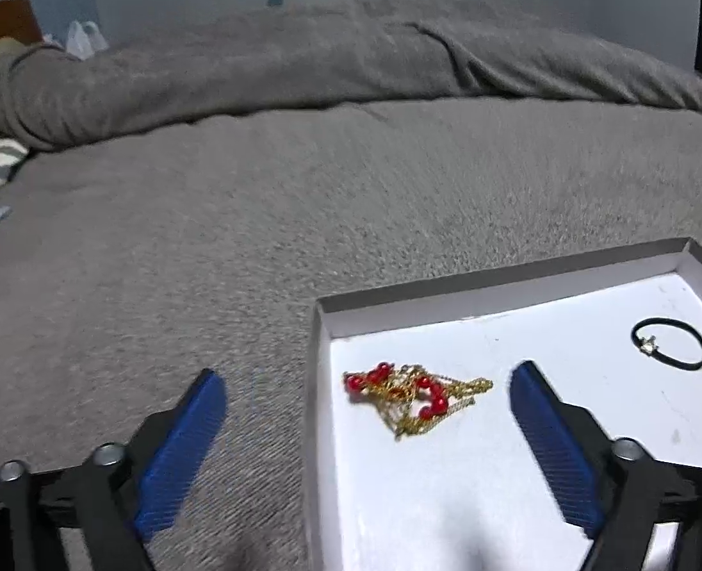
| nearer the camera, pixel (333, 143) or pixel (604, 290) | pixel (604, 290) |
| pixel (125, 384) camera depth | 23.3 cm |
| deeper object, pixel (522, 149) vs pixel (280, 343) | pixel (522, 149) |
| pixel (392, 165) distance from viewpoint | 42.6 cm |
